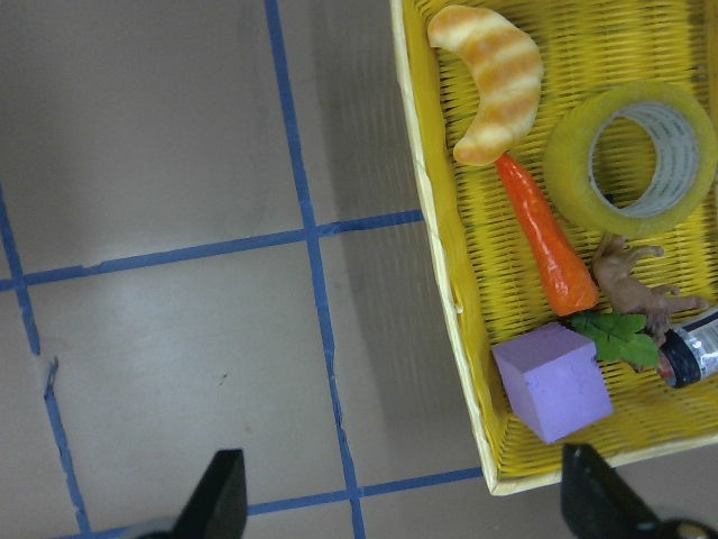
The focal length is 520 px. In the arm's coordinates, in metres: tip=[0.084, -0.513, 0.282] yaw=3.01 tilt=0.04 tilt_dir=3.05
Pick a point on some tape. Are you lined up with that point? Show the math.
Tape: at (679, 128)
Going straight down, the gripper lands at: (363, 306)
Gap right in the picture ≈ 0.231 m
Gap up in the picture ≈ 0.132 m
Picture right, in the arm's axes = (cos(yaw), sin(yaw)) = (cos(3.01), sin(3.01)) = (-0.991, 0.131)
Picture up, in the arm's axes = (-sin(yaw), cos(yaw)) = (-0.131, -0.991)
Move = gap right × picture right + gap up × picture up = 0.231 × (-0.991, 0.131) + 0.132 × (-0.131, -0.991) = (-0.246, -0.101) m
Goal = tip + move = (0.084, -0.513) + (-0.246, -0.101) = (-0.162, -0.614) m
Distance to move = √((-0.246)² + (-0.101)²) = 0.266 m
Lined up (within 0.02 m)? 0.266 ≥ 0.02, so no
